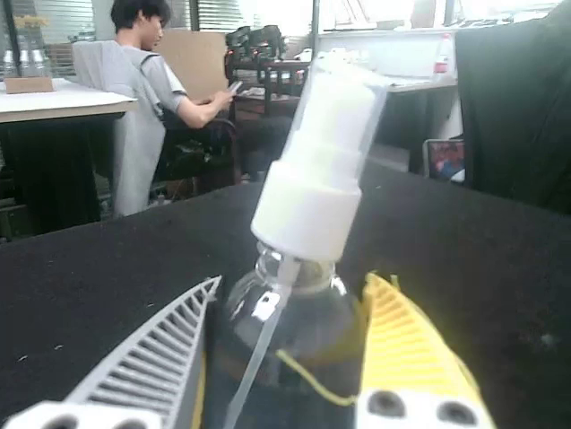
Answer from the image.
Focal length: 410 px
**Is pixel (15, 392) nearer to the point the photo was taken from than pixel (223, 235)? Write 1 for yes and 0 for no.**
1

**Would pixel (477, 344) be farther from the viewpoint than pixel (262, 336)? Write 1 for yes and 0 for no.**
1

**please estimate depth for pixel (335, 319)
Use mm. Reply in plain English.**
The camera is separated from pixel (335, 319) by 106 mm.

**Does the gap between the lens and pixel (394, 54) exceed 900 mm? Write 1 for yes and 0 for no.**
1

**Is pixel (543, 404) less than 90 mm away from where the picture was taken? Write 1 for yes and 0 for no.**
0

